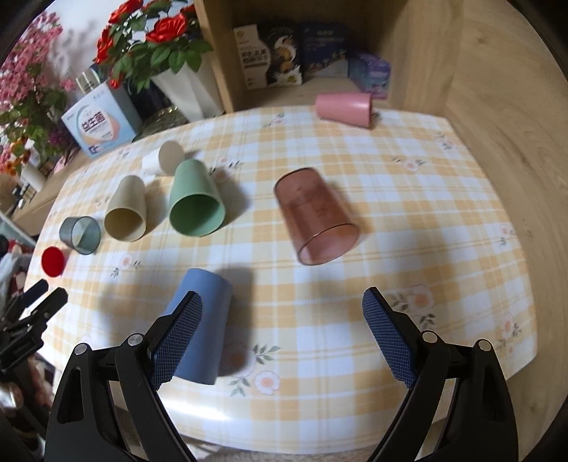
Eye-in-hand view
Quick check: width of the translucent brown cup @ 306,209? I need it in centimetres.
6 centimetres
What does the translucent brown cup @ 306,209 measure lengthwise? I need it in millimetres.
107 millimetres
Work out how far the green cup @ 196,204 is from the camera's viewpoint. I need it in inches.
12 inches
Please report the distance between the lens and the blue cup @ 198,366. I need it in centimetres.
15 centimetres
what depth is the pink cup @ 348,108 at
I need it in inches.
13 inches
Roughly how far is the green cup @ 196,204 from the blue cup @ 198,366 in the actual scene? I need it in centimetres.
23 centimetres
